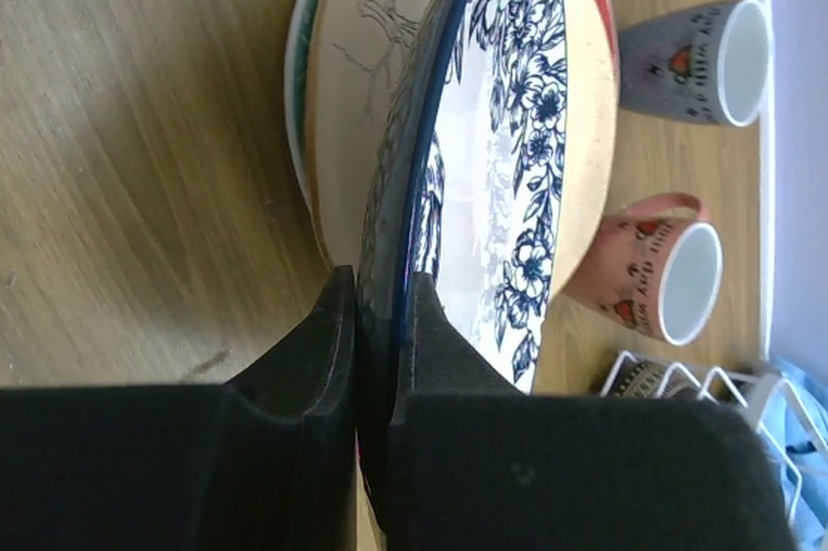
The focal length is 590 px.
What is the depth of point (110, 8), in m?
0.20
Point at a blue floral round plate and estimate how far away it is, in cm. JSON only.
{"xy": [463, 200], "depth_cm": 18.9}
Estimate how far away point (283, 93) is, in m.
0.25
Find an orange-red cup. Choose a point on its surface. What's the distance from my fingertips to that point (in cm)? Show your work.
Where the fingertips would meet: pixel (388, 288), depth ≈ 14.9 cm
Orange-red cup: pixel (650, 273), depth ≈ 30.2 cm
Ahead = object depth − fingertip depth = 30.2 − 14.9 = 15.3 cm
Right of the fingertips ≈ 12.9 cm
Down from the fingertips ≈ 1.2 cm
Total distance = √(ahead² + right² + down²) = √(15.3² + 12.9² + 1.2²) = 20.0 cm
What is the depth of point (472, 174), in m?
0.20
